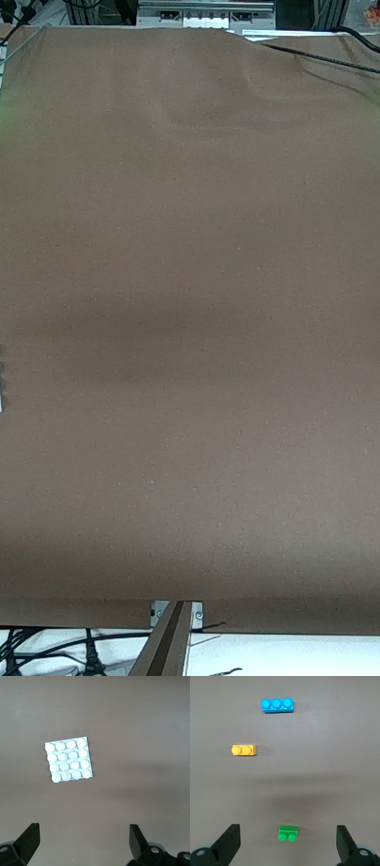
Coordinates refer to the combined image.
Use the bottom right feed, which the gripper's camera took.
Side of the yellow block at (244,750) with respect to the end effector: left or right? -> left
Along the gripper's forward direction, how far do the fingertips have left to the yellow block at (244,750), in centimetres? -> about 33.6 cm
